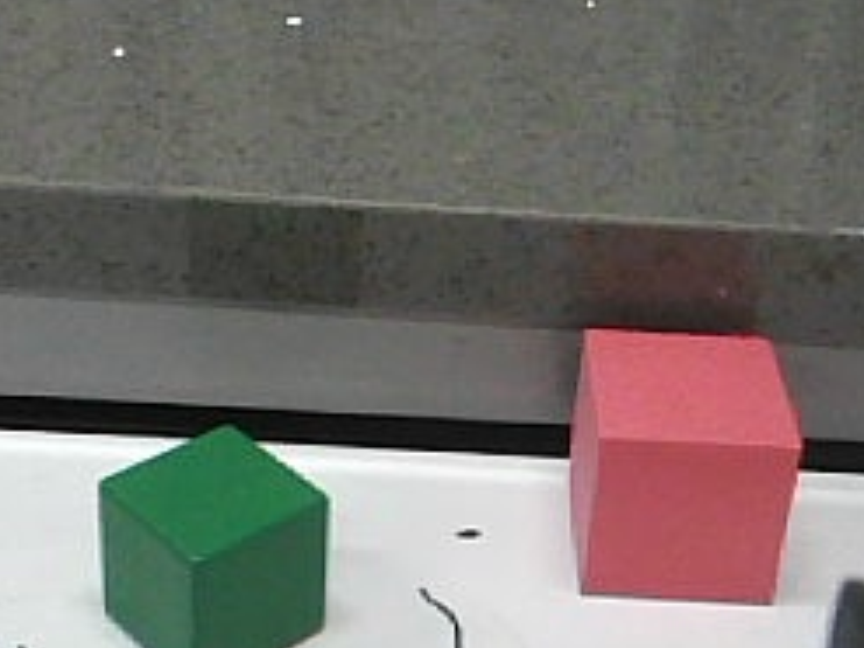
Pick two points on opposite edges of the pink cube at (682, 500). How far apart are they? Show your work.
True size: about 8.3 cm
Endpoints: (677, 598), (692, 332)
Size in the image = sqrt((692 - 677)^2 + (598 - 332)^2) = 266 px
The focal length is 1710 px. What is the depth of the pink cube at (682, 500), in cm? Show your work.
Distance = focal length * true size / size in the image = 1710 * 8.3 / 266 = 53.4 cm
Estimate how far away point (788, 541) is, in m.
0.555
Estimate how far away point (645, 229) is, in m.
0.543
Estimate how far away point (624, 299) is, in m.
0.557
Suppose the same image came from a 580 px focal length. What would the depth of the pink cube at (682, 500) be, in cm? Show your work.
Distance = focal length * true size / size in the image = 580 * 8.3 / 266 = 18.1 cm
